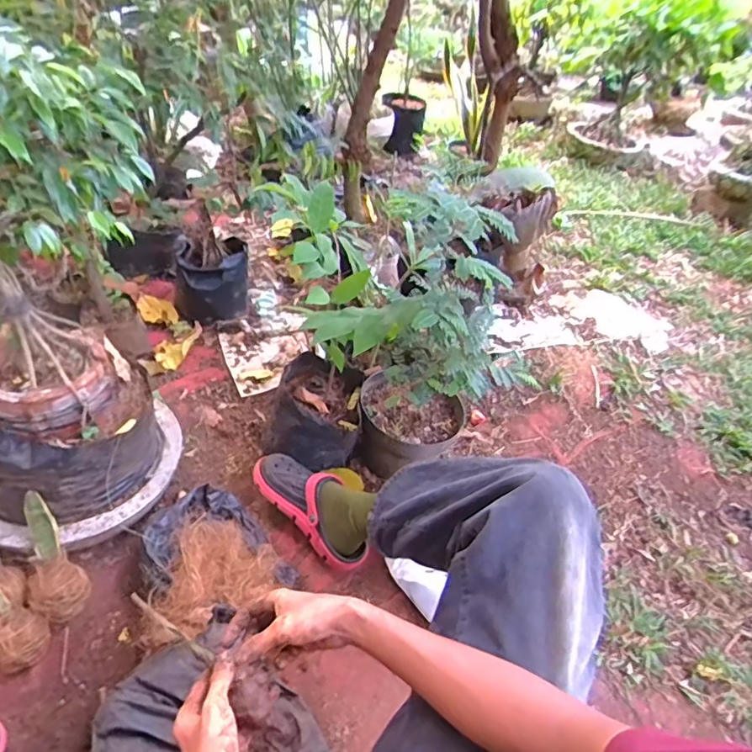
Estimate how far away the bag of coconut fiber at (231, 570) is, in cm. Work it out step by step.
Opposite edges: (140, 642), (290, 565)
True size ~ 27.4 cm
Size in pixels = sqrt((290 - 140)**2 + (642 - 565)**2) = 169 px
Focal length ~ 530 px
Depth = focal length * true size / size in pixels = 530 * 27.4 / 169 = 85.9 cm
